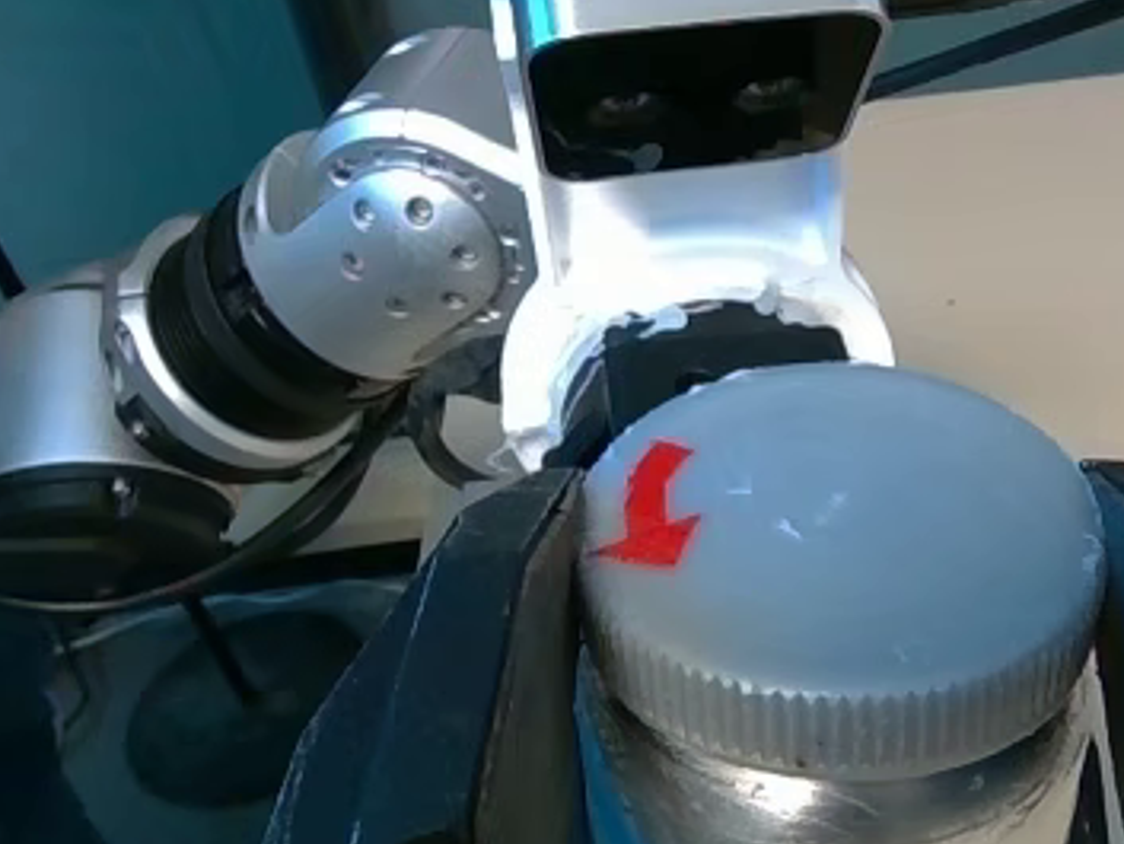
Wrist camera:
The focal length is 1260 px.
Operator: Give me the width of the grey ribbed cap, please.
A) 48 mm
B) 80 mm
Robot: A
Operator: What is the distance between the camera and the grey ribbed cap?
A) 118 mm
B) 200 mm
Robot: A
